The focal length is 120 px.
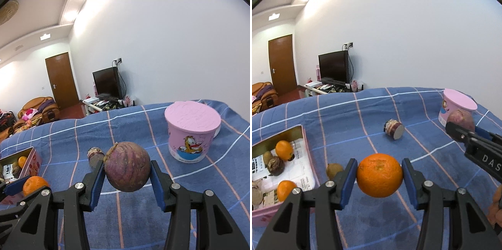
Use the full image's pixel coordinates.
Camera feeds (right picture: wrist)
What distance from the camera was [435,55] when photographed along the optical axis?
0.77 m

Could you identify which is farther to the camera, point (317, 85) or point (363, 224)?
point (317, 85)

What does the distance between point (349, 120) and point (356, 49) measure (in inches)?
54.89

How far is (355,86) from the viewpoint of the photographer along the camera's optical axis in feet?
4.45

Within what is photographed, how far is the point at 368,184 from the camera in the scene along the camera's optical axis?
93mm

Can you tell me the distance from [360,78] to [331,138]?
1.35 m

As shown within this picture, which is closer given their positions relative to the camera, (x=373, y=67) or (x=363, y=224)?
(x=363, y=224)

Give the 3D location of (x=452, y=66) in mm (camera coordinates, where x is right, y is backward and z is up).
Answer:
(596, -719, 478)

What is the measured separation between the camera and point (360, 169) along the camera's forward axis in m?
0.10

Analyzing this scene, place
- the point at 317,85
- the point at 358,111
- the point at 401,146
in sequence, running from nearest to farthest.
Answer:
the point at 401,146 → the point at 358,111 → the point at 317,85

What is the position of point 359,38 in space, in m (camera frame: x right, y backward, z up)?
(-0.220, -1.154, 1.066)

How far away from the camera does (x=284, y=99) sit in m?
2.59

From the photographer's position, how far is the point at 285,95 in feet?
9.48

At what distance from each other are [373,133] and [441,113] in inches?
7.51

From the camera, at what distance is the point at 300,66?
105.30 inches

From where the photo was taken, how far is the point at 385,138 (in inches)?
9.40

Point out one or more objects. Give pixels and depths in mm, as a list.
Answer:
- kiwi (333, 170): 148 mm
- blue checked cloth (348, 119): 255 mm
- cut fruit (394, 129): 221 mm
- orange (380, 175): 94 mm
- open tin box (304, 138): 168 mm

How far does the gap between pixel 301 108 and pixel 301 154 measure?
11.1cm
